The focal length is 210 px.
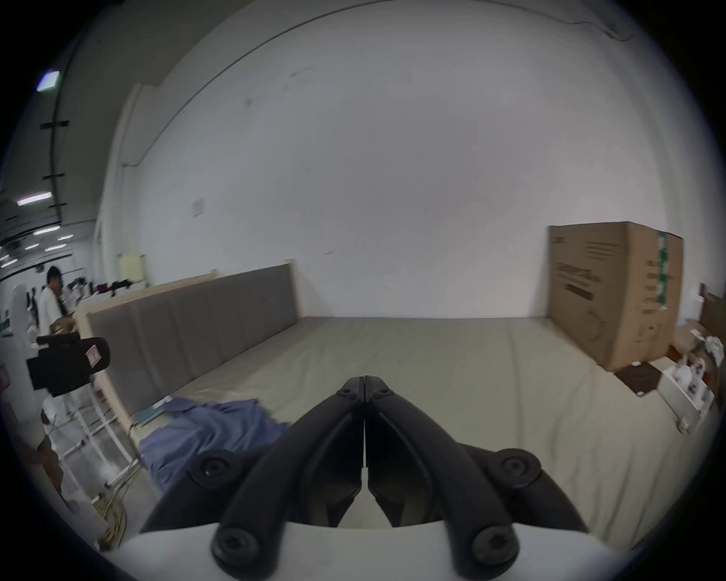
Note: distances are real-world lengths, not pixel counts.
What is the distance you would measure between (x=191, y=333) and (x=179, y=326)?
0.194 ft

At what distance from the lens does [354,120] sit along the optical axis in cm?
100.1

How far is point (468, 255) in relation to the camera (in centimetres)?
101.0

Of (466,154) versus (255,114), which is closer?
(466,154)

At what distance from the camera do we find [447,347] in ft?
2.554

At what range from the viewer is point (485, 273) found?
100.1cm

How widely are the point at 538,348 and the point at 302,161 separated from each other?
1569mm

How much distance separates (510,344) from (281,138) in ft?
5.745

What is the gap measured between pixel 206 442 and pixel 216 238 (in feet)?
5.497

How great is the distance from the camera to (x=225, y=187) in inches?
54.55

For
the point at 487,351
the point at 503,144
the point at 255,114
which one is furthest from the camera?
the point at 255,114

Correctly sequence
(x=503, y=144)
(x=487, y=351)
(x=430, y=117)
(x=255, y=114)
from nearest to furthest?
(x=487, y=351) → (x=503, y=144) → (x=430, y=117) → (x=255, y=114)

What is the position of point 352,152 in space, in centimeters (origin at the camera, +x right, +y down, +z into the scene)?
(-6.0, -78.6, 105.8)

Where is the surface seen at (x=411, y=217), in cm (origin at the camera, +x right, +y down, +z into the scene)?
(25.5, -38.2, 105.6)

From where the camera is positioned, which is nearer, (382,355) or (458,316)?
(382,355)

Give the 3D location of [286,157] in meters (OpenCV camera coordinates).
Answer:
(-0.500, -0.870, 1.178)

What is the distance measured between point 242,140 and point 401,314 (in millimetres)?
1765

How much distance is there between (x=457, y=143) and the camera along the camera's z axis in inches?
34.69

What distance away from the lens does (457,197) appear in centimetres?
96.1

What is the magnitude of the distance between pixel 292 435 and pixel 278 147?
1611 mm

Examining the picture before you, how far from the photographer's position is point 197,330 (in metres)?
0.658

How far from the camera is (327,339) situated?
0.974m

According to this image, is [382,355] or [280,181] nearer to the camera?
[382,355]
